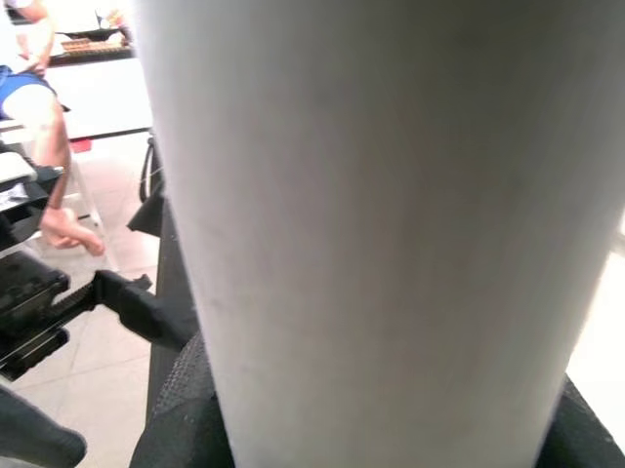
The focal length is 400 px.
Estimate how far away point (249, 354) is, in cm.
5.4
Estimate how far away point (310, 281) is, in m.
0.046
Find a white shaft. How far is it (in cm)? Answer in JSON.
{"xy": [381, 235], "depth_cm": 4.2}
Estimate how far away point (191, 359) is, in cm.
6.6
